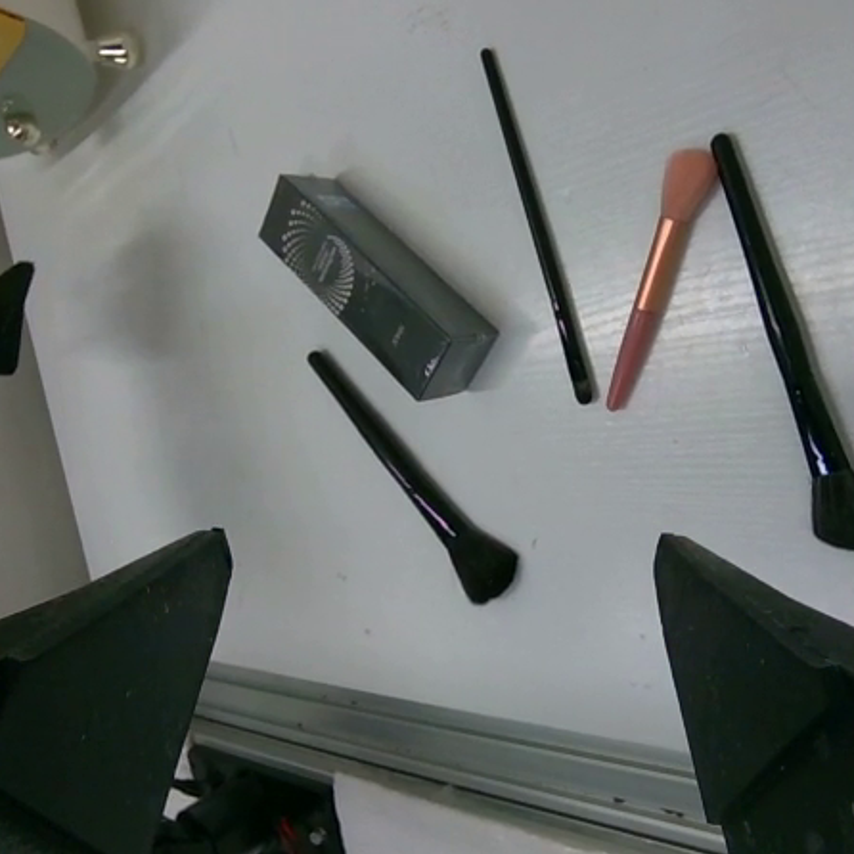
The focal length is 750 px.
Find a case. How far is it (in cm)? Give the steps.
Pixel: (378, 290)
Endpoints: (277, 186), (471, 381)
Apparent span = sqrt((471 - 277)^2 + (381 - 186)^2) = 275 px
Real span: about 15.3 cm
Depth = focal length * real span / apparent span = 750 * 15.3 / 275 = 41.7 cm
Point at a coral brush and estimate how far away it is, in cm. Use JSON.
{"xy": [657, 284], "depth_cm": 32.5}
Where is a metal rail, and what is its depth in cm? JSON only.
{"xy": [470, 738], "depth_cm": 47.1}
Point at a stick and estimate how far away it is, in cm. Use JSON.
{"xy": [537, 226], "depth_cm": 35.7}
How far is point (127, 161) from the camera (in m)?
0.566
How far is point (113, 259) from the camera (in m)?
0.606
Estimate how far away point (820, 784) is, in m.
0.080
